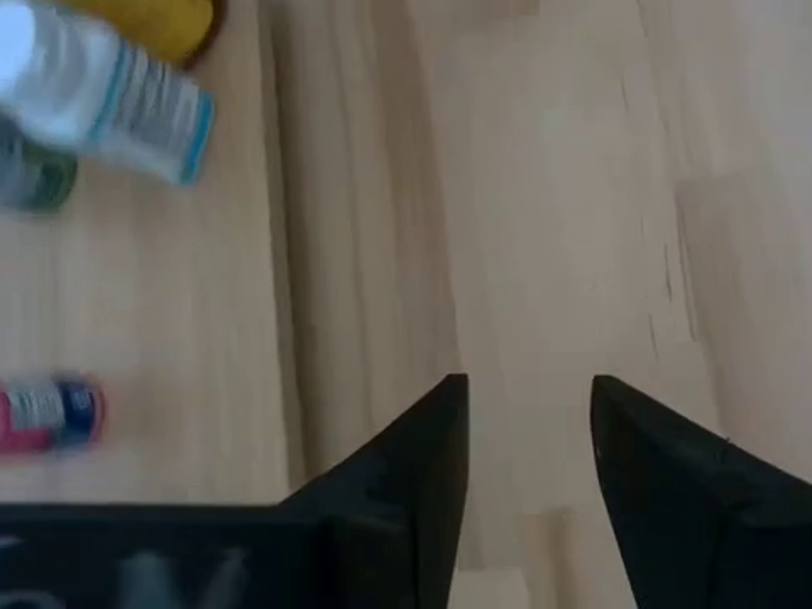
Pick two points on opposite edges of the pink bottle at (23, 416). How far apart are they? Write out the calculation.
True size ≈ 3.3 cm
Edges: (17, 379), (29, 452)
Apparent size = √((29 - 17)² + (452 - 379)²) = 74 px
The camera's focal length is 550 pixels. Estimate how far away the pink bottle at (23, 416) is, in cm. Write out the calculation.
Distance from the camera = focal length × true size / apparent size = 550 × 3.3 / 74 = 24.5 cm
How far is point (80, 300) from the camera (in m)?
0.278
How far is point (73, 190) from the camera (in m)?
0.287
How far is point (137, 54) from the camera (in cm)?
22.2
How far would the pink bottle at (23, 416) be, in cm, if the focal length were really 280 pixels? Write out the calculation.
Distance from the camera = focal length × true size / apparent size = 280 × 3.3 / 74 = 12.5 cm
